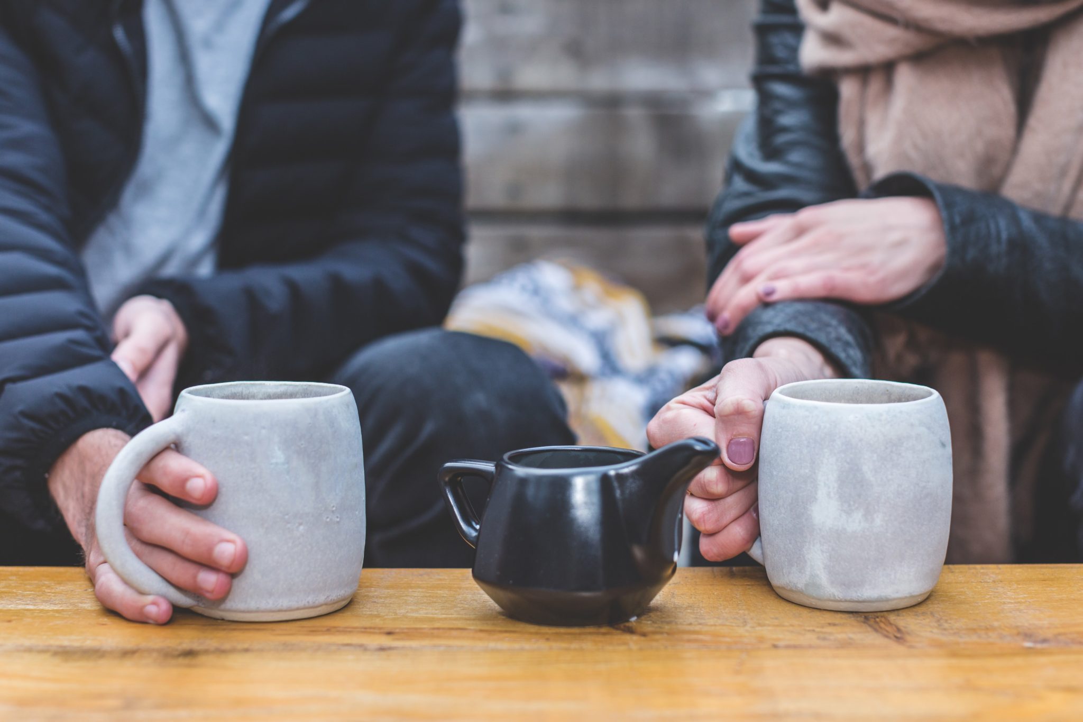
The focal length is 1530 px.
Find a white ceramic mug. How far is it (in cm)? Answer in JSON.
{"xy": [260, 496], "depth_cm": 71.0}
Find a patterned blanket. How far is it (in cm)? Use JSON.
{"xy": [593, 343], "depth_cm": 165.4}
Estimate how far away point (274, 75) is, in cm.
115.3
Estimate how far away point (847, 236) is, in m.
0.988
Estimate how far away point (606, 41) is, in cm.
188.0
